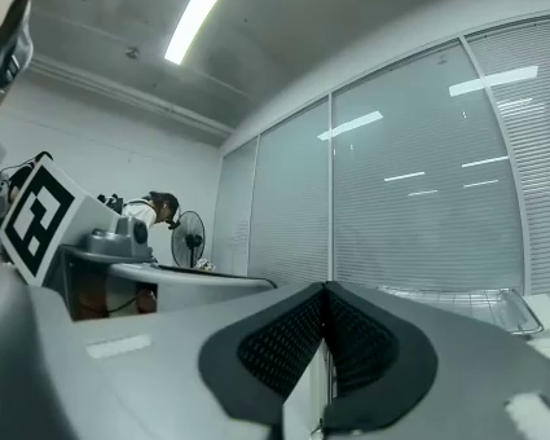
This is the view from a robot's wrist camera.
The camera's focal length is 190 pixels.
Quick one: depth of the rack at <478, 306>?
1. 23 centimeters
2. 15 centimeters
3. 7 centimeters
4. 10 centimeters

1

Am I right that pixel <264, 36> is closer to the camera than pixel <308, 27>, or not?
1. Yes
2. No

2

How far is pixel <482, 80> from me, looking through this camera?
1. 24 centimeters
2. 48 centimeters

2

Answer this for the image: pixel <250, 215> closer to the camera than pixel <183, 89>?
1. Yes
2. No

1

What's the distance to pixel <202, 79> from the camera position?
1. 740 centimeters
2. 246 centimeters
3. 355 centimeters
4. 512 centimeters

2

